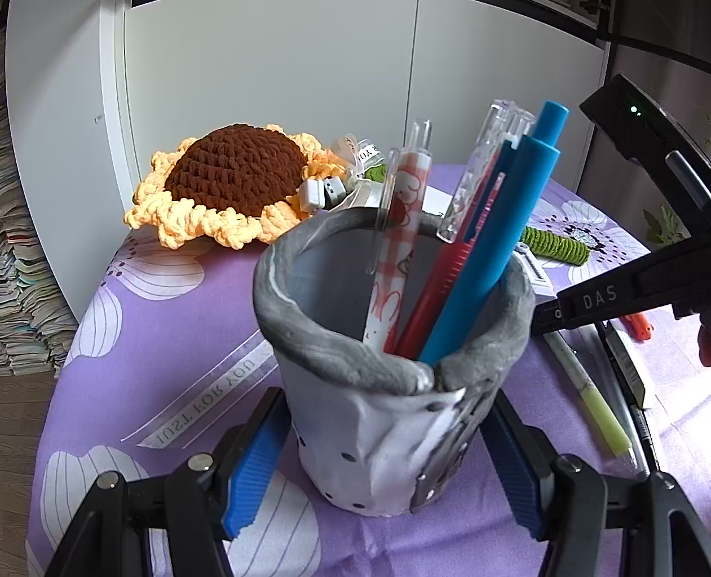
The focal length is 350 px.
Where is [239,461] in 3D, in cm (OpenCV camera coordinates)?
(-3.0, 4.3, 7.6)

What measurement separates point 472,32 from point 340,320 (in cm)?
67.0

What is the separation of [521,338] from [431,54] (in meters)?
0.647

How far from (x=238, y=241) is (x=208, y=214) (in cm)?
3.9

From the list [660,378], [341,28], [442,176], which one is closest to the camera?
[660,378]

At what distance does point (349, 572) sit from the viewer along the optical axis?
0.317 ft

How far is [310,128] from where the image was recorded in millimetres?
573

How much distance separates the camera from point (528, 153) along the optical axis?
6.5cm

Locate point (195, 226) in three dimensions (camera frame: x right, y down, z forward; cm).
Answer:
(-11.3, -4.4, 22.3)

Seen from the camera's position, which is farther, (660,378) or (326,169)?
(326,169)

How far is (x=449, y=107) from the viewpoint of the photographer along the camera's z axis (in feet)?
1.958

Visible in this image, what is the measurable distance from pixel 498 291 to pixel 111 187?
62.9cm

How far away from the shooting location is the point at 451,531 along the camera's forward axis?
0.109 meters

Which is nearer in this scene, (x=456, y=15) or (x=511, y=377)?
(x=511, y=377)

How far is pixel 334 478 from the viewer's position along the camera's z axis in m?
0.096

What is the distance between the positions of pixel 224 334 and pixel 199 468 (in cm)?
13.3

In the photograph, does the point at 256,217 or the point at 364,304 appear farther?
the point at 256,217

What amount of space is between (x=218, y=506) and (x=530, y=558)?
12.1 centimetres

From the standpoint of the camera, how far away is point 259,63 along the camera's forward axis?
475 millimetres

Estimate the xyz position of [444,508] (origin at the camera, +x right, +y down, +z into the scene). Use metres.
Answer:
(0.034, 0.090, 0.117)

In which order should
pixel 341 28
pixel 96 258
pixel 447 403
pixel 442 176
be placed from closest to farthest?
pixel 447 403
pixel 442 176
pixel 341 28
pixel 96 258

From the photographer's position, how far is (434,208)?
269 mm

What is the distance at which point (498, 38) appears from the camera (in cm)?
51.1
